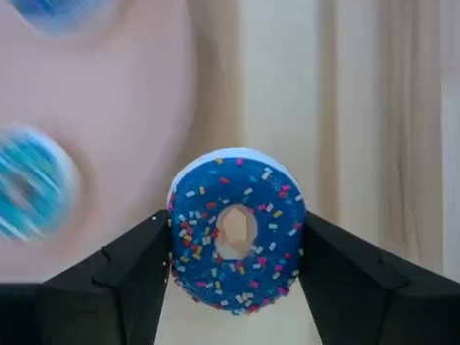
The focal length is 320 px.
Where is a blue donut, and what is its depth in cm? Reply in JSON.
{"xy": [234, 179], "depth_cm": 9.0}
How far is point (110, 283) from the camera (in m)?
0.060
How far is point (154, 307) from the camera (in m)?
0.084
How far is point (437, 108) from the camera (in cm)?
13.5
